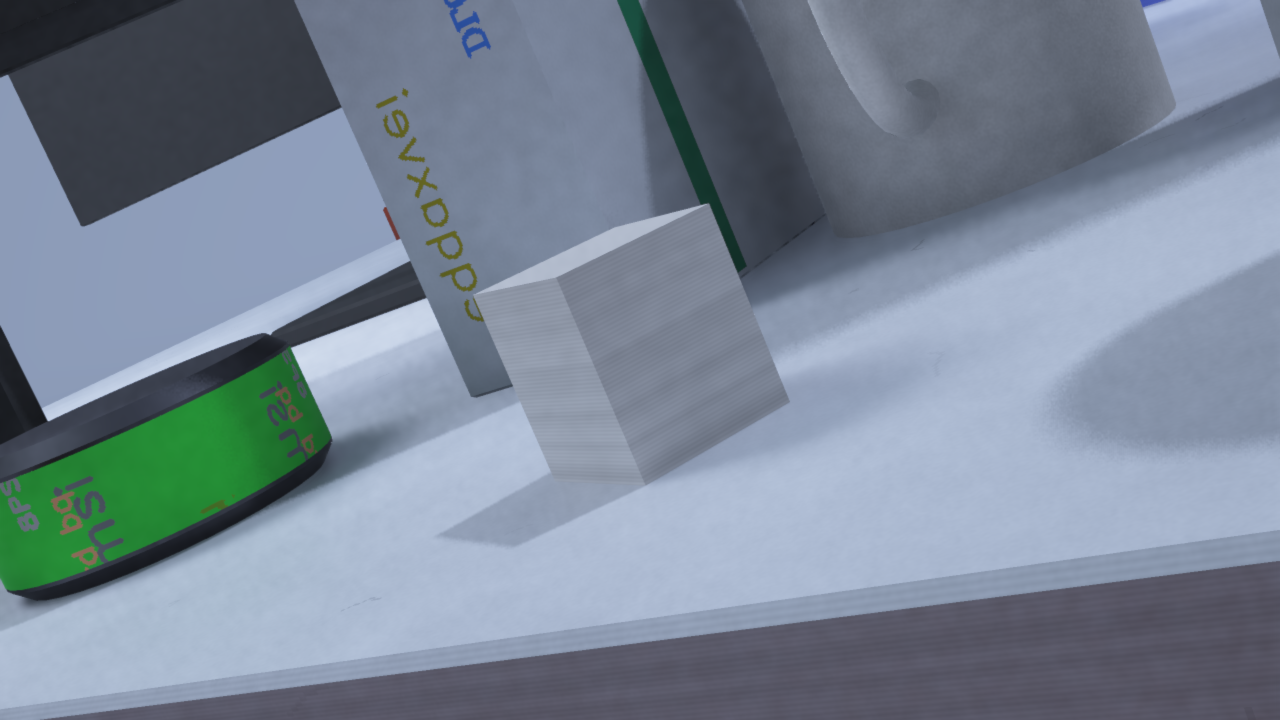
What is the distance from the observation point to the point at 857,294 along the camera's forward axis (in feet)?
1.050

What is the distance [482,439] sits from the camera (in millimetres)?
335

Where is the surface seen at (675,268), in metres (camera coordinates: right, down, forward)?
(0.006, -0.014, 0.246)

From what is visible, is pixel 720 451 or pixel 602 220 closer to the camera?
pixel 720 451

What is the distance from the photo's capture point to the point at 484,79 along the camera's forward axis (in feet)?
1.177

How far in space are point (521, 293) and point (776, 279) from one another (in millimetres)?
142

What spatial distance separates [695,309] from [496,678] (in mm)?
74

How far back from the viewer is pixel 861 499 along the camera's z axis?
19.3 centimetres

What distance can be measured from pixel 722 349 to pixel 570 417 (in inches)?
1.06

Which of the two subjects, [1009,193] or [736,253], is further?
[736,253]

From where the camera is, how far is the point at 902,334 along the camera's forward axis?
0.884ft

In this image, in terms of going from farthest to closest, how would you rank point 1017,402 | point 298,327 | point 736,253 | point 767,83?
1. point 298,327
2. point 767,83
3. point 736,253
4. point 1017,402

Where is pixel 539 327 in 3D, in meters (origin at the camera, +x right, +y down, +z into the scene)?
(-0.016, -0.005, 0.248)

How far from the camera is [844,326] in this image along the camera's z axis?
0.968ft

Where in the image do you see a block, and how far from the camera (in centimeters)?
(634, 349), 24.2 centimeters

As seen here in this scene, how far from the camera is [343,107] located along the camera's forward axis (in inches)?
14.95

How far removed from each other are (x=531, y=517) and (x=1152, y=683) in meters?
0.123

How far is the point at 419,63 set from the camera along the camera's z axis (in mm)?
365
